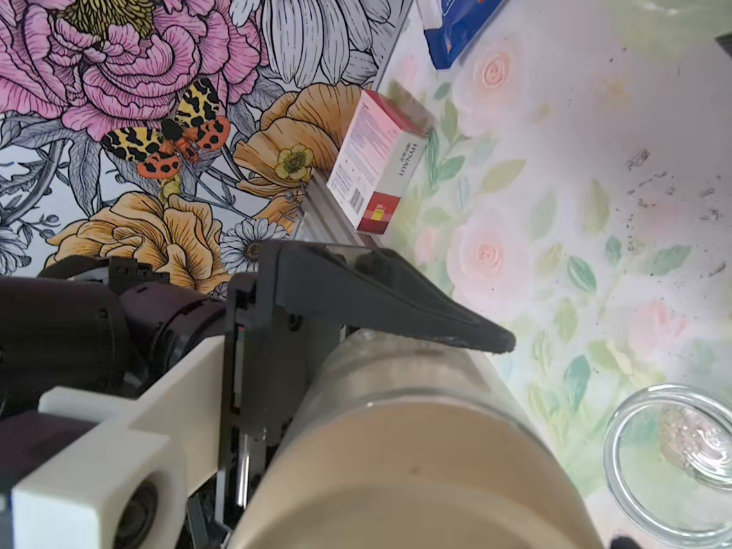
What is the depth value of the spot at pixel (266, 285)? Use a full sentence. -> In this image, the depth of the spot at pixel (266, 285) is roughly 6.3 in.
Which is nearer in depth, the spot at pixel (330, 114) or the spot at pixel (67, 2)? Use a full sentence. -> Measured from the camera, the closer of the spot at pixel (330, 114) and the spot at pixel (67, 2) is the spot at pixel (67, 2).
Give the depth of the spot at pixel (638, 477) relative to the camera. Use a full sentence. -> Along the camera's viewing axis, the spot at pixel (638, 477) is 12.2 in out.
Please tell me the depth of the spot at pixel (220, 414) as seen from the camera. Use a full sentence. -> The z-distance from the camera to the spot at pixel (220, 414) is 6.8 in.
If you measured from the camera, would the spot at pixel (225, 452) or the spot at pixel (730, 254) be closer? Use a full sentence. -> Measured from the camera, the closer of the spot at pixel (225, 452) and the spot at pixel (730, 254) is the spot at pixel (225, 452).
